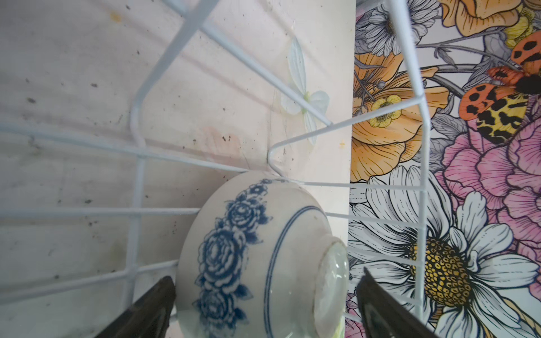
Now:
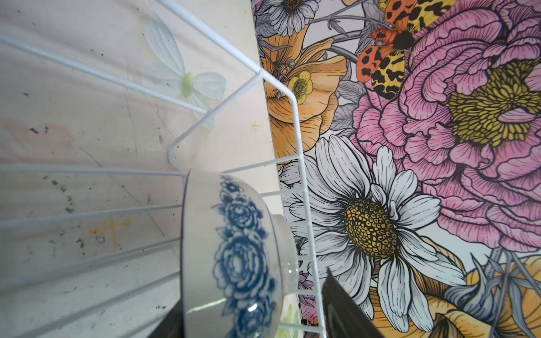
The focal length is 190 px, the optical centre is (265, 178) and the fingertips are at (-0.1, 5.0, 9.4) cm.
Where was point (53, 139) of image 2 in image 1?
[231, 145]
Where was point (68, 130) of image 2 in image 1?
[239, 139]
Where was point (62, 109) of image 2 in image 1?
[238, 122]
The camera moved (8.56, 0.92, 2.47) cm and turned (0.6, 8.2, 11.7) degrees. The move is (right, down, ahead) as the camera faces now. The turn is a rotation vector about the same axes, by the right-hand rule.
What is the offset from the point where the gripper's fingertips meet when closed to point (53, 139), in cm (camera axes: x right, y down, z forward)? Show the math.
Match in image 1: (231, 145)
Lens distortion: small
Without the rotation = (231, 145) rotated by (-0.6, -8.2, -11.7) degrees = (196, 156)
Shift in x = 196 − 53 = 143 px
Pixels from centre = 196 − 265 = -69 px
Depth = (focal length × move right − pixels from centre × move ahead) ÷ shift = (190 × 8.56 − (-69) × 2.47) ÷ 143 = (1626.4 − (-170.43)) ÷ 143 = 1796.83 ÷ 143 = 12.6 cm
Right of the camera = (x − centre x) × depth ÷ focal length = (53 − 265) × 12.6 ÷ 190 = -14.1 cm
Down from the camera = (y − centre y) × depth ÷ focal length = (139 − 178) × 12.6 ÷ 190 = -2.6 cm
Offset = (right, down, depth) − fingertips = (-14.1, -2.6, 12.6) − (-0.1, 5.0, 9.4) = (-14.0, -7.6, 3.2) cm
Would closing now pinch that exact spot? no
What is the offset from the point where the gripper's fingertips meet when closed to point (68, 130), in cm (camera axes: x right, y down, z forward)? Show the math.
Match in image 1: (239, 139)
Lens distortion: small
Without the rotation = (239, 139) rotated by (-0.6, -8.2, -11.7) degrees = (203, 149)
Shift in x = 203 − 68 = 135 px
Pixels from centre = 203 − 265 = -62 px
Depth = (focal length × move right − pixels from centre × move ahead) ÷ shift = (190 × 8.56 − (-62) × 2.47) ÷ 135 = (1626.4 − (-153.14)) ÷ 135 = 1779.54 ÷ 135 = 13.2 cm
Right of the camera = (x − centre x) × depth ÷ focal length = (68 − 265) × 13.2 ÷ 190 = -13.7 cm
Down from the camera = (y − centre y) × depth ÷ focal length = (130 − 178) × 13.2 ÷ 190 = -3.3 cm
Offset = (right, down, depth) − fingertips = (-13.7, -3.3, 13.2) − (-0.1, 5.0, 9.4) = (-13.6, -8.3, 3.8) cm
Would closing now pinch that exact spot? no
